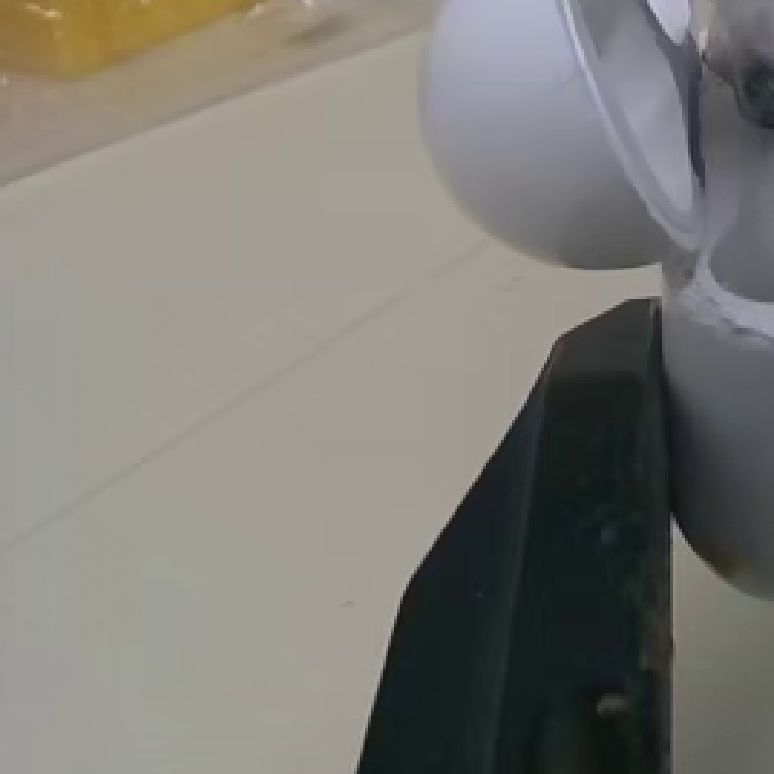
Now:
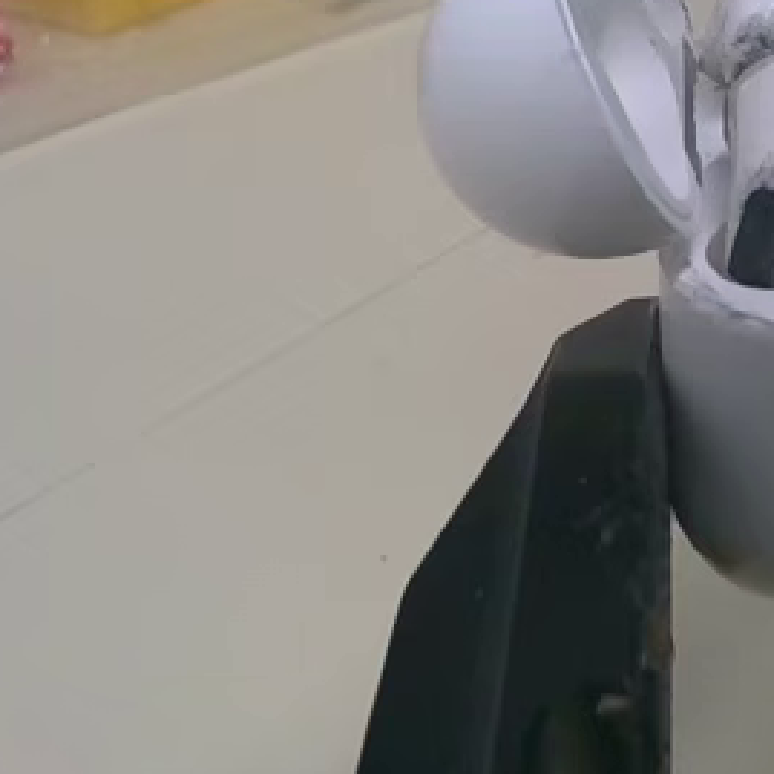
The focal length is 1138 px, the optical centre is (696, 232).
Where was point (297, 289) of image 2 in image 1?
[262, 329]
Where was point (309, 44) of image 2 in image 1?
[275, 78]
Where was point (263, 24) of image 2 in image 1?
[229, 59]
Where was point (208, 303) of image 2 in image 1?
[171, 347]
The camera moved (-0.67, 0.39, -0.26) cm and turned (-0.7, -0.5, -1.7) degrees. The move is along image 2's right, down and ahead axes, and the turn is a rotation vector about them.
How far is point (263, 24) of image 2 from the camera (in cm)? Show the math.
Match in image 1: (229, 59)
Lens distortion: small
Corrected for the turn = (229, 59) rotated by (0.7, 0.5, 1.7) degrees = (245, 32)
Shift in x = 245 - 263 = -18 px
Pixels from centre = 245 - 696 = -451 px
Depth = (focal length * move right - pixels from centre * move ahead) / shift = (1138 * (-0.67) - (-451) * (-0.26)) / (-18) = (-762.46 - 117.26) / (-18) = -879.72 / (-18) = 48.9 cm
